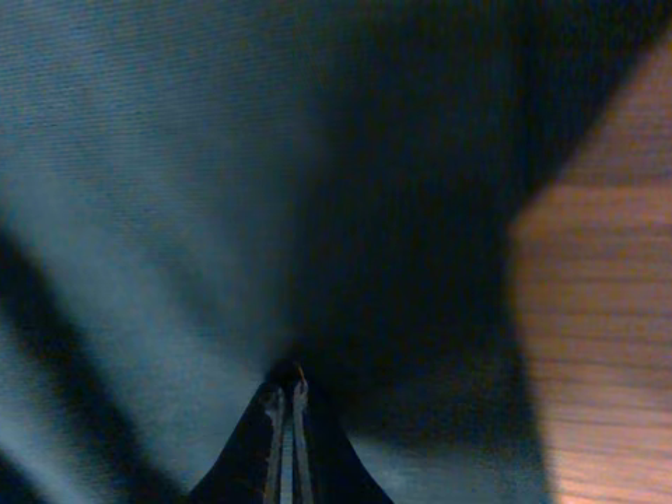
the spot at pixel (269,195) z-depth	8.8 centimeters
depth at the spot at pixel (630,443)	9.2 centimeters
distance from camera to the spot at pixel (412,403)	9.7 centimeters
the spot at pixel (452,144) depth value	8.0 centimeters
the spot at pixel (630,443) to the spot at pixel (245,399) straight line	7.8 centimeters
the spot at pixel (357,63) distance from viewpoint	7.8 centimeters
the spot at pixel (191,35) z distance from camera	8.0 centimeters
